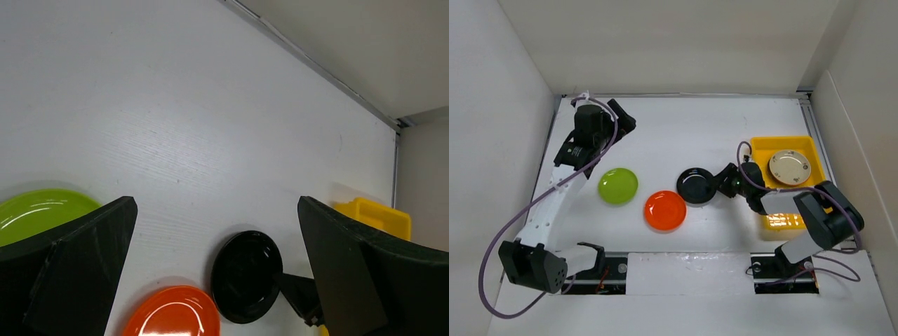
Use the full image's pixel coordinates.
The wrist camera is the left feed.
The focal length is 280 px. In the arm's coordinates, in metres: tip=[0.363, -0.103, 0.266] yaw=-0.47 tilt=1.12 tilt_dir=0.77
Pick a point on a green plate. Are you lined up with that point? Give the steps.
Green plate: pixel (41, 214)
Spot straight below the gripper: (115, 205)
Gap right in the picture: about -0.081 m
Gap up in the picture: about -0.011 m
Picture right, in the arm's axes = (cos(yaw), sin(yaw)) = (cos(-0.47), sin(-0.47)) = (0.892, -0.453)
Picture up, in the arm's axes = (-sin(yaw), cos(yaw)) = (0.453, 0.892)
Move = gap right * picture right + gap up * picture up = -0.081 * (0.892, -0.453) + (-0.011) * (0.453, 0.892) = (-0.077, 0.027) m
Goal = tip + move = (0.363, -0.103) + (-0.077, 0.027) = (0.286, -0.076) m
Distance to move = sqrt((-0.077)^2 + 0.027^2) = 0.082 m
Lined up (within 0.02 m)? 0.082 >= 0.02, so no
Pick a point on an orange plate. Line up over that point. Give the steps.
Orange plate: pixel (172, 315)
Spot straight below the gripper: (115, 205)
Gap right in the picture: about 0.083 m
Gap up in the picture: about -0.154 m
Picture right, in the arm's axes = (cos(yaw), sin(yaw)) = (cos(-0.47), sin(-0.47)) = (0.892, -0.453)
Picture up, in the arm's axes = (-sin(yaw), cos(yaw)) = (0.453, 0.892)
Move = gap right * picture right + gap up * picture up = 0.083 * (0.892, -0.453) + (-0.154) * (0.453, 0.892) = (0.004, -0.175) m
Goal = tip + move = (0.363, -0.103) + (0.004, -0.175) = (0.367, -0.278) m
Distance to move = sqrt(0.004^2 + (-0.175)^2) = 0.175 m
Already lined up (within 0.02 m)? 0.175 >= 0.02, so no
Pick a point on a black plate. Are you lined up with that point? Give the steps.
Black plate: pixel (246, 277)
Spot straight below the gripper: (115, 205)
Gap right in the picture: about 0.213 m
Gap up in the picture: about -0.119 m
Picture right, in the arm's axes = (cos(yaw), sin(yaw)) = (cos(-0.47), sin(-0.47)) = (0.892, -0.453)
Picture up, in the arm's axes = (-sin(yaw), cos(yaw)) = (0.453, 0.892)
Move = gap right * picture right + gap up * picture up = 0.213 * (0.892, -0.453) + (-0.119) * (0.453, 0.892) = (0.136, -0.203) m
Goal = tip + move = (0.363, -0.103) + (0.136, -0.203) = (0.499, -0.306) m
Distance to move = sqrt(0.136^2 + (-0.203)^2) = 0.244 m
Lined up (within 0.02 m)? 0.244 >= 0.02, so no
